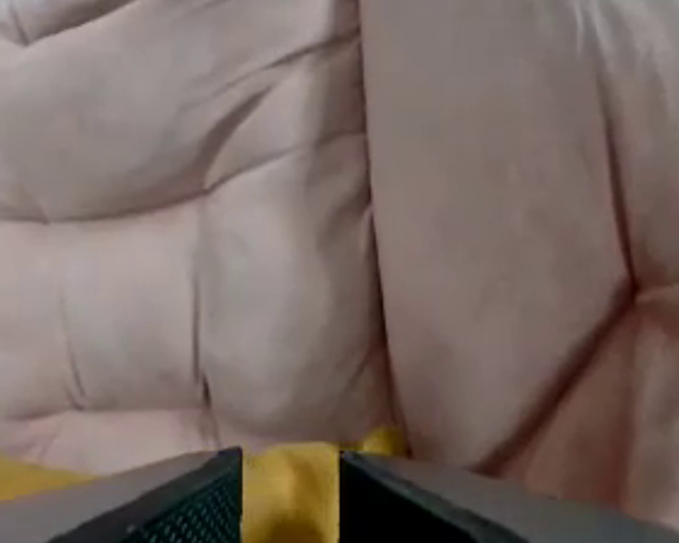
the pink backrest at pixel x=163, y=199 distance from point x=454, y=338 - 0.193 metres.
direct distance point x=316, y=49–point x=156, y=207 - 0.144 metres.
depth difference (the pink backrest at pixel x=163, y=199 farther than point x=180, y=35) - 0.035 metres.
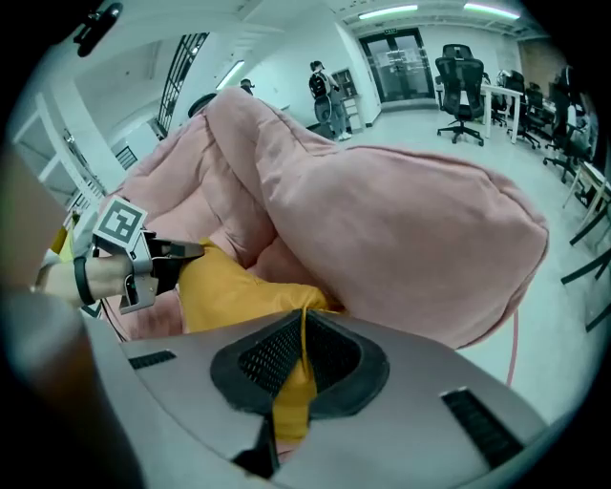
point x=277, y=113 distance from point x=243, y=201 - 0.227 metres.
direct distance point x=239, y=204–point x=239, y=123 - 0.200 metres.
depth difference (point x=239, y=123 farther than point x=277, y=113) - 0.038 metres.
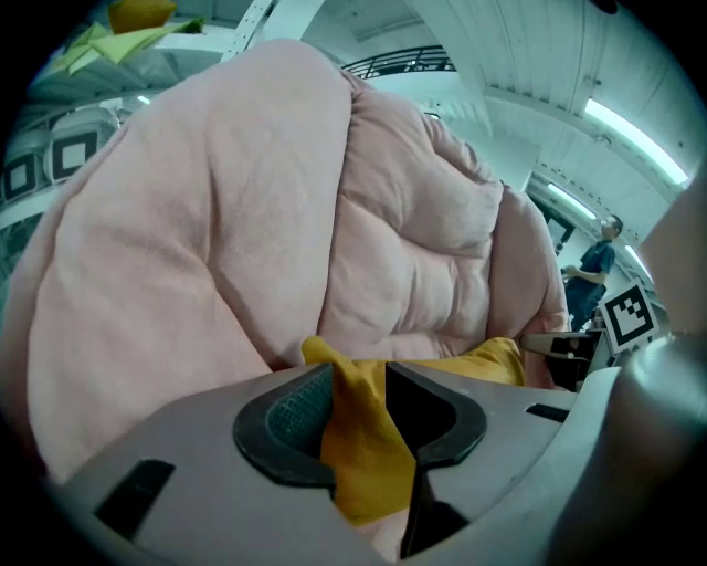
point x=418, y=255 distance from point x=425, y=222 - 0.050 metres.
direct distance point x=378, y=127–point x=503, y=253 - 0.339 metres.
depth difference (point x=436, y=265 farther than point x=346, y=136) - 0.106 metres.
